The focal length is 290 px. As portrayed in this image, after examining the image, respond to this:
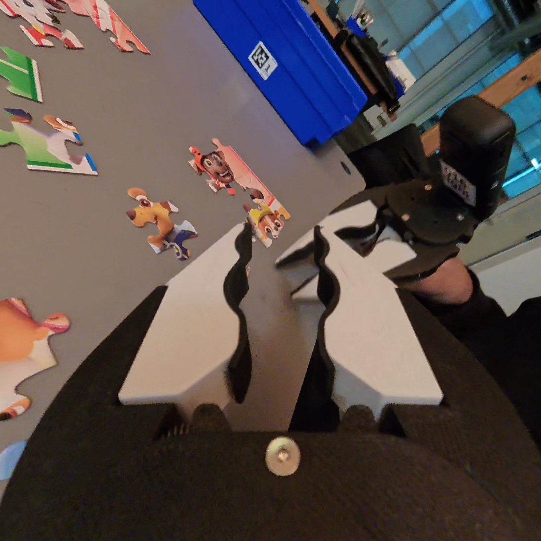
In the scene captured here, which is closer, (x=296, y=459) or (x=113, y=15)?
(x=296, y=459)

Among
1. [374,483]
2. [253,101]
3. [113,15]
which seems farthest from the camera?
[253,101]

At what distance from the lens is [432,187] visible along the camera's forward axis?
0.815 feet

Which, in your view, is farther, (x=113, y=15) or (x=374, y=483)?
(x=113, y=15)

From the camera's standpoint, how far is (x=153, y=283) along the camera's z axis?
0.569 feet

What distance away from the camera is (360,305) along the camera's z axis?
0.282 feet

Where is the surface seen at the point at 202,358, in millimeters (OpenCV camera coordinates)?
(-16, 21, 74)

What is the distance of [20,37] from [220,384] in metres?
0.255

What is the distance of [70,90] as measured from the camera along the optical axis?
19.6cm

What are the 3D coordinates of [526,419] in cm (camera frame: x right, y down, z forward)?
(19.0, 11.0, 21.1)

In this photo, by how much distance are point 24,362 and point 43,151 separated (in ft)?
0.367

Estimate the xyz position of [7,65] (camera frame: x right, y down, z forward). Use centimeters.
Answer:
(-15.0, -11.8, 17.2)

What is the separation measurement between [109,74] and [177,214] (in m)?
0.129

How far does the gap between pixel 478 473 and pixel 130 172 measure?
22.1 cm

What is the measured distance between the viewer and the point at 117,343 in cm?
7.8

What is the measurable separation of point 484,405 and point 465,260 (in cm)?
366.1

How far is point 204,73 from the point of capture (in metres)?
0.344

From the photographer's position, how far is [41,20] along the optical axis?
20.6cm

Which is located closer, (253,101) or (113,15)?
(113,15)

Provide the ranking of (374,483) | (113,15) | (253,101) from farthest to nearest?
1. (253,101)
2. (113,15)
3. (374,483)

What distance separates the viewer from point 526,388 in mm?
223

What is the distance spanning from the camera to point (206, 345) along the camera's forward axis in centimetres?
7.7

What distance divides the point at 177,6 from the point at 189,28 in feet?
0.137
